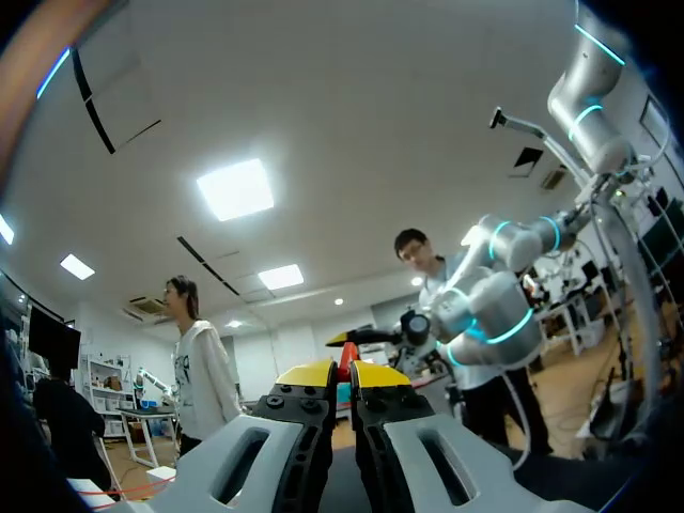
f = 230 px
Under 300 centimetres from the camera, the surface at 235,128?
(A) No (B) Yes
B
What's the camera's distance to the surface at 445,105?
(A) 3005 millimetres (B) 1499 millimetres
B
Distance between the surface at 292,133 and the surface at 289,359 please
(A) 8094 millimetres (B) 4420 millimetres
B
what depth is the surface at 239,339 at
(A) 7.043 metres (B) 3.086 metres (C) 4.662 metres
C
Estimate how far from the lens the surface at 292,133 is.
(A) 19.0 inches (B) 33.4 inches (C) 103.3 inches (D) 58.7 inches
D
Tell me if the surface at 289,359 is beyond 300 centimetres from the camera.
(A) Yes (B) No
A
